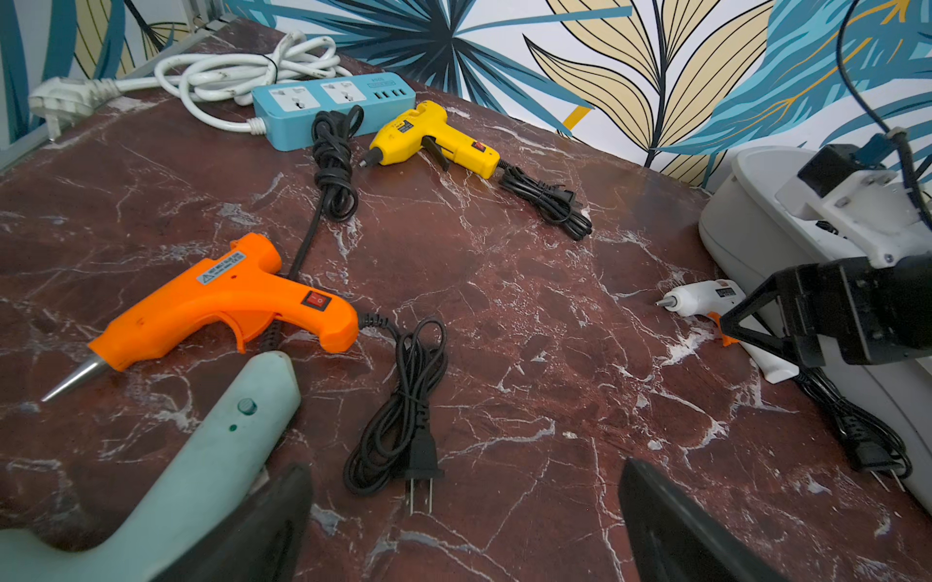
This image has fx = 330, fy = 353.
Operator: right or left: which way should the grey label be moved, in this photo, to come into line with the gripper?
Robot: right
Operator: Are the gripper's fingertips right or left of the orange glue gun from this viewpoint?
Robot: right
